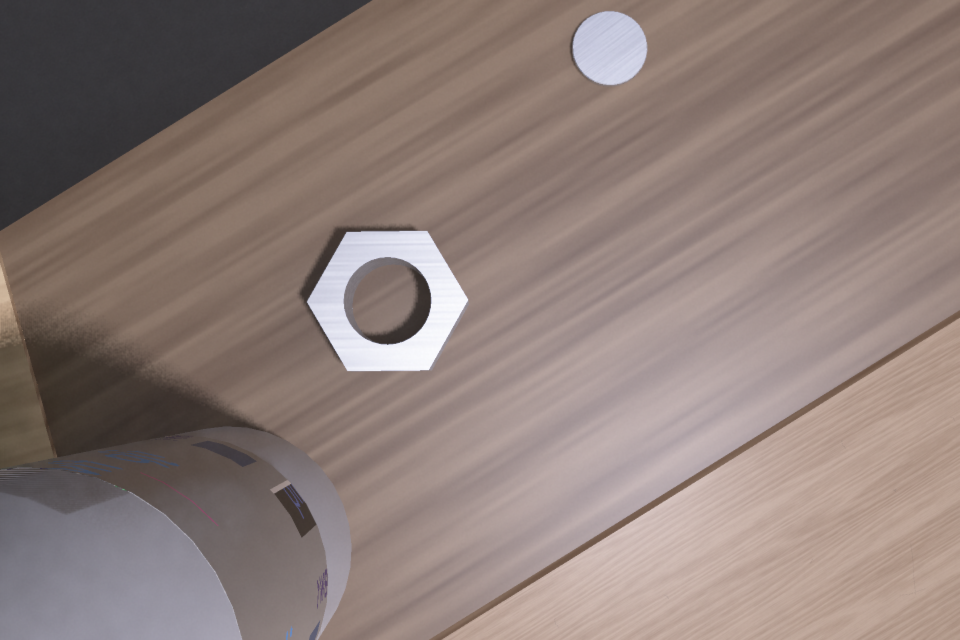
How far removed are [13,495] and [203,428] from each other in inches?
5.46

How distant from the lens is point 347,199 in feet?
0.861

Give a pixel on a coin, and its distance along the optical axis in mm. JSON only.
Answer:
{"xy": [609, 48], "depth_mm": 262}

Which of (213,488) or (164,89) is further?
(164,89)

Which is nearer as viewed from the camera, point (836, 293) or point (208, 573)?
point (208, 573)

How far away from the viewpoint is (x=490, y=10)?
0.869ft

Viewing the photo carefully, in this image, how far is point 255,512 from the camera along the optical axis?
181 mm

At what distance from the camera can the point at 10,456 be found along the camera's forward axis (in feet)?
0.845

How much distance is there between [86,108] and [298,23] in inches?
2.12

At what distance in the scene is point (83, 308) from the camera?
0.261 m

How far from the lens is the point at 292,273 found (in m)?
0.261

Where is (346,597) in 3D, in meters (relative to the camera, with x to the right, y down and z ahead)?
(-0.032, 0.067, 0.257)

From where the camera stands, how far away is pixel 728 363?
10.24 inches

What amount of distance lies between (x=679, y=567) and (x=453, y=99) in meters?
0.663

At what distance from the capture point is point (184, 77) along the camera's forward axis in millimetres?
242

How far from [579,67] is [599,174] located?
0.027 meters

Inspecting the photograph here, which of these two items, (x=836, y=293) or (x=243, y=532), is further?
(x=836, y=293)

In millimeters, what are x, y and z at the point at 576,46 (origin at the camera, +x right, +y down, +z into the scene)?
(24, -67, 262)
